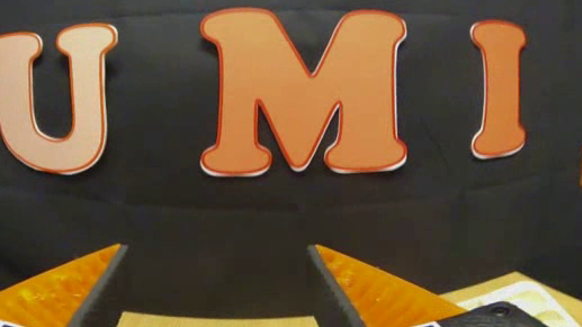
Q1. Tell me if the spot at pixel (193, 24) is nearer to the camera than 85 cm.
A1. yes

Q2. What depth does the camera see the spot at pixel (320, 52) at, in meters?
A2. 0.635 m

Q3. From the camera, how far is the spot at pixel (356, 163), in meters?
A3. 0.673 m

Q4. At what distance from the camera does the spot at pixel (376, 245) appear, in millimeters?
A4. 715 mm

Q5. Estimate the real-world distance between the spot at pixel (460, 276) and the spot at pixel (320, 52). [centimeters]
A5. 69.5 cm

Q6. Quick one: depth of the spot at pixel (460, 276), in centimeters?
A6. 79.6 cm

